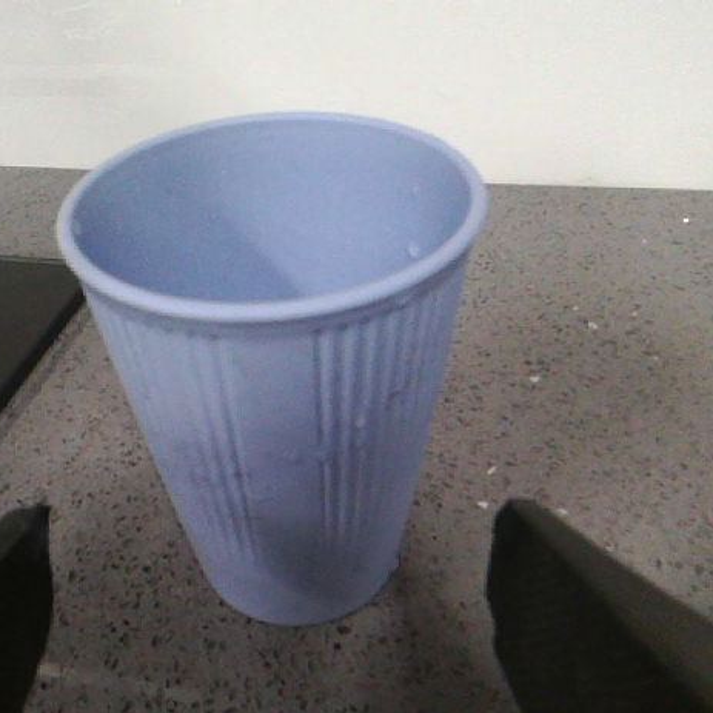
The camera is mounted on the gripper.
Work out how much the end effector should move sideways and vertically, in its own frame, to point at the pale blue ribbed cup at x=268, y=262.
You'd move 1 millimetre left and 26 millimetres up.
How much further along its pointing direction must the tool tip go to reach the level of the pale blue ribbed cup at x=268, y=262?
That'd be 88 millimetres.
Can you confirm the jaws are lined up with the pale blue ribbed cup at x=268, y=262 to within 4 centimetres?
yes
